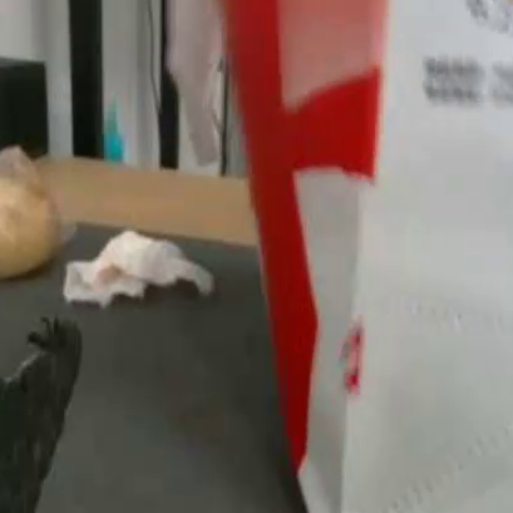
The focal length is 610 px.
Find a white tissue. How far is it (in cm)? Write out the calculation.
Pixel: (136, 261)
Edges: (65, 273), (188, 260)
Apparent span = √((188 − 65)² + (273 − 260)²) = 124 px
Real span ≈ 9.7 cm
Distance from the camera = focal length × real span ÷ apparent span = 610 × 9.7 ÷ 124 = 47.7 cm
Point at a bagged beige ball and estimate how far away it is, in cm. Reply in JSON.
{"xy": [3, 236], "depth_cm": 47.8}
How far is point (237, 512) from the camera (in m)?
0.303
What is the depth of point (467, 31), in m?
0.211
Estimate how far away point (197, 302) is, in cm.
49.4
